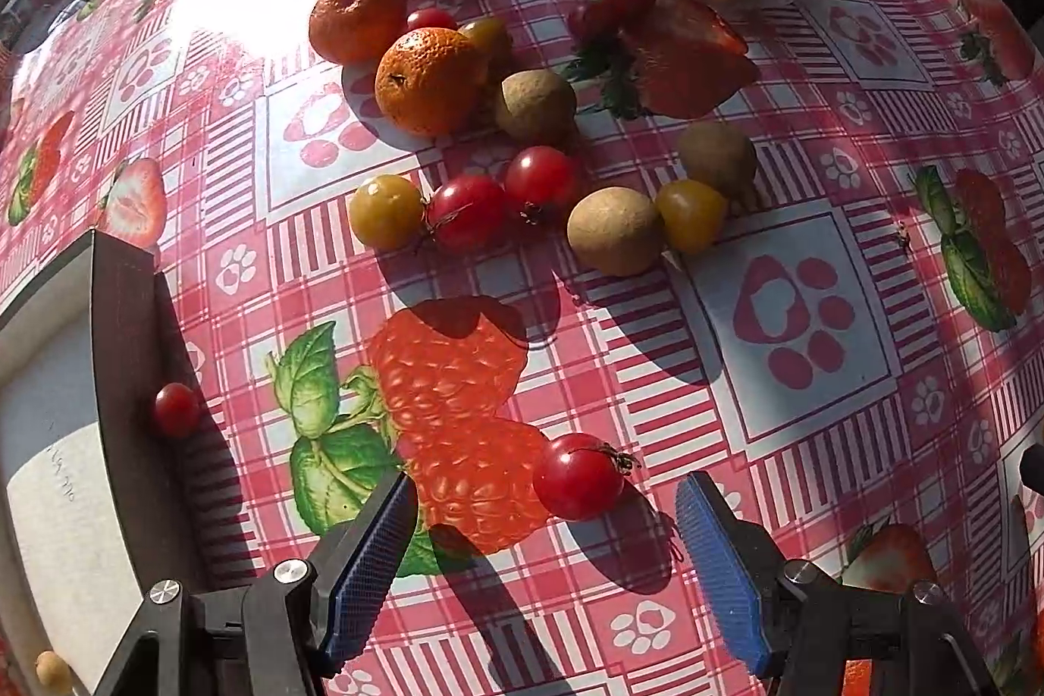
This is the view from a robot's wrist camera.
width of the red cherry tomato at (x=578, y=477) in scene: 0.021 m
the red cherry tomato at (x=578, y=477) depth (from camera): 0.107 m
measured distance the red cherry tomato at (x=578, y=477) to the small red tomato at (x=176, y=409): 0.125 m
estimated depth of the small red tomato at (x=176, y=409): 0.114 m
